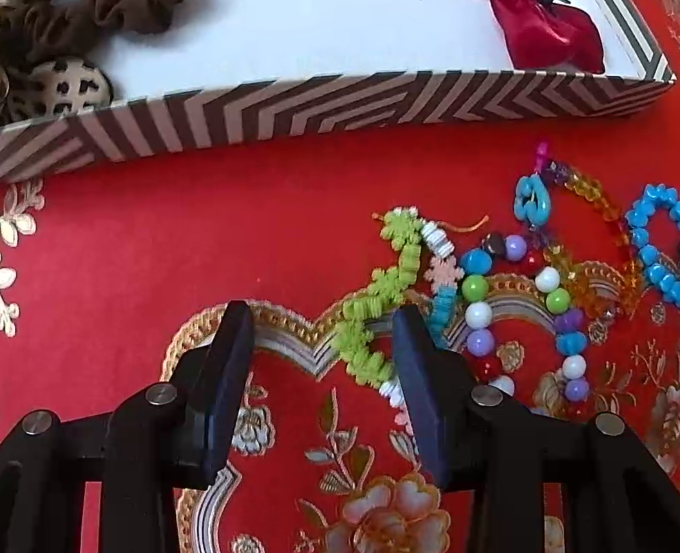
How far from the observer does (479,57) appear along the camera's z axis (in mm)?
160

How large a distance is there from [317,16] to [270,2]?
2.1 cm

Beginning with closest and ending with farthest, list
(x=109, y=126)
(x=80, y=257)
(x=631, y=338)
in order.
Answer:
1. (x=109, y=126)
2. (x=80, y=257)
3. (x=631, y=338)

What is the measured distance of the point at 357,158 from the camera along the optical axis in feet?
0.471

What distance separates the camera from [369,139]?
5.71 inches

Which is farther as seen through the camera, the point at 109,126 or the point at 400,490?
the point at 400,490

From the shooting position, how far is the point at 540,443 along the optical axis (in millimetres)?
69

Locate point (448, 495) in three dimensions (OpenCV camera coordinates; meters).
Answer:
(0.037, 0.076, 0.131)

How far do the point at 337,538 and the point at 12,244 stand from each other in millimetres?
150

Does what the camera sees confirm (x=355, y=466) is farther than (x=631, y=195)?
No

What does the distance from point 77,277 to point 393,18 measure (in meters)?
0.161

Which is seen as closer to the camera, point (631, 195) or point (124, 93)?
point (124, 93)

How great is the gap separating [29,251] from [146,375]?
6.1 cm

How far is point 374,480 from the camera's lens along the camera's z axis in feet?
0.420

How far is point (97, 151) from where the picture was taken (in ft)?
0.375

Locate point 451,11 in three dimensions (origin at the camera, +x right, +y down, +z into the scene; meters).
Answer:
(0.053, -0.119, 0.163)

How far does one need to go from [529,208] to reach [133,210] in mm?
136

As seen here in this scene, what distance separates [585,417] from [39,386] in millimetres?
198

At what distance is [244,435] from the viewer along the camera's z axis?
0.408 ft

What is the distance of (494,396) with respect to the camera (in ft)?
0.271

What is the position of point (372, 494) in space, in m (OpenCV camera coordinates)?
(0.011, 0.072, 0.127)

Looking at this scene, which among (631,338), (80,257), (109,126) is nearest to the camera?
(109,126)

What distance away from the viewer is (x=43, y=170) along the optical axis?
0.116m
